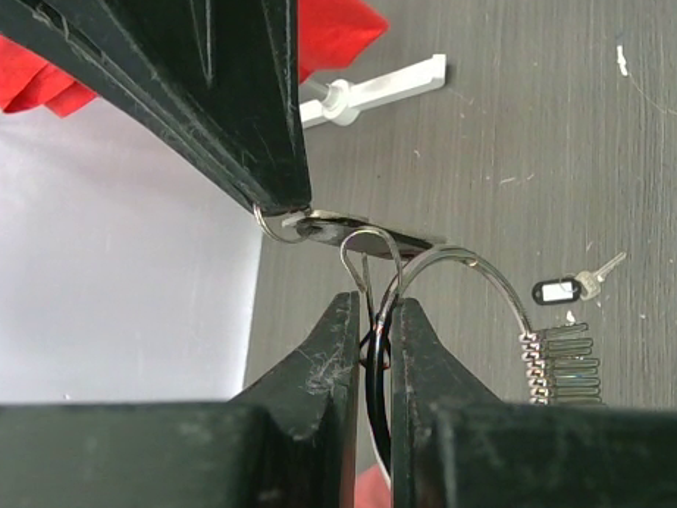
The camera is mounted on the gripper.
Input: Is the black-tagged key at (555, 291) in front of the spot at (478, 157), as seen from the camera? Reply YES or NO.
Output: YES.
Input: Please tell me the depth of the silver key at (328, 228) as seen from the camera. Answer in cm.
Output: 15
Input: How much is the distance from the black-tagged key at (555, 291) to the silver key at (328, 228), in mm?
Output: 404
